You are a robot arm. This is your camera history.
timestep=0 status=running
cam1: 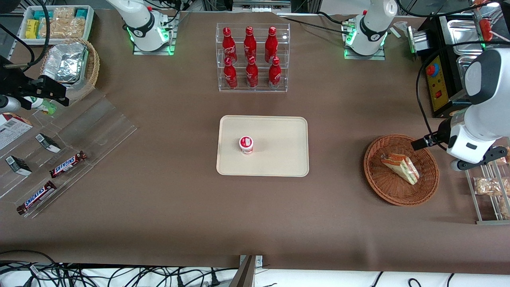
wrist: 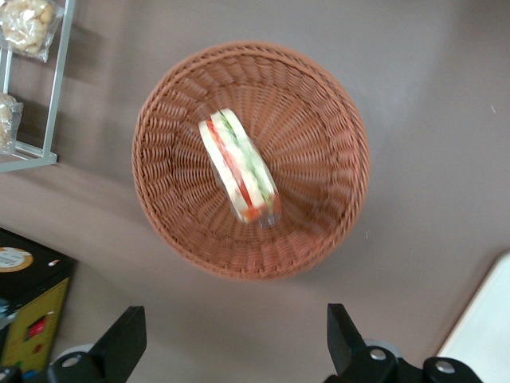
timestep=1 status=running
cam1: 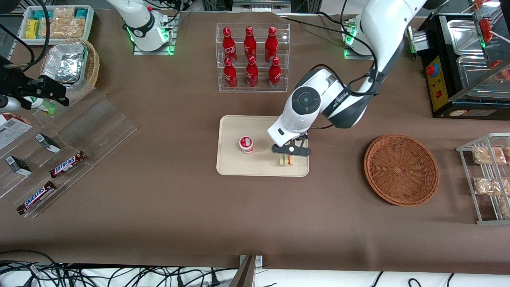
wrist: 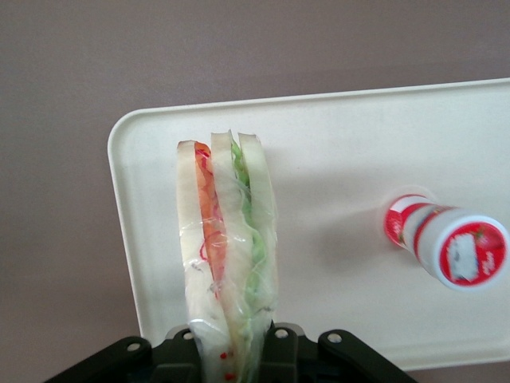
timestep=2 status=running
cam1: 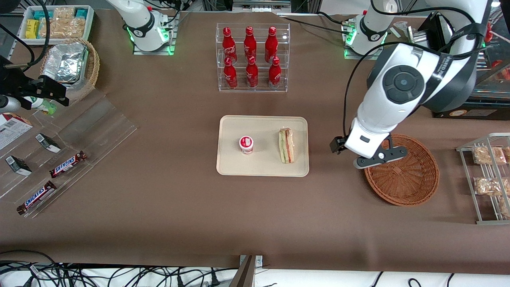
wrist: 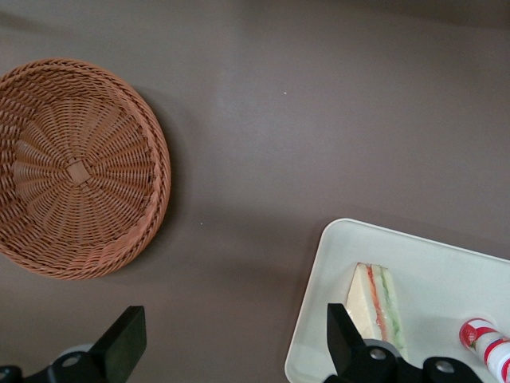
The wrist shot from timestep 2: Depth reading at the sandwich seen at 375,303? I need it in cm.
41.3

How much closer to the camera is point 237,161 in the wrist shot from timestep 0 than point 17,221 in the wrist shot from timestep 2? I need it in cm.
12.1

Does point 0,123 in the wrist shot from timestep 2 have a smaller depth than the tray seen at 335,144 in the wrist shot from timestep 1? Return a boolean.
False

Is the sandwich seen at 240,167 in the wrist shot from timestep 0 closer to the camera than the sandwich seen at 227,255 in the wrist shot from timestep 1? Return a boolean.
False

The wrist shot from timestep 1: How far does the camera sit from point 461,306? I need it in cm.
30.1

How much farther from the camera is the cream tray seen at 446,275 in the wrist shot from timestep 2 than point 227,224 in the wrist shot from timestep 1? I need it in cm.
29.7

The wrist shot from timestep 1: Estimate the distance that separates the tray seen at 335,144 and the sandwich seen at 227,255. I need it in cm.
16.8

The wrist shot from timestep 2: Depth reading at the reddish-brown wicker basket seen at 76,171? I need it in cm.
45.1

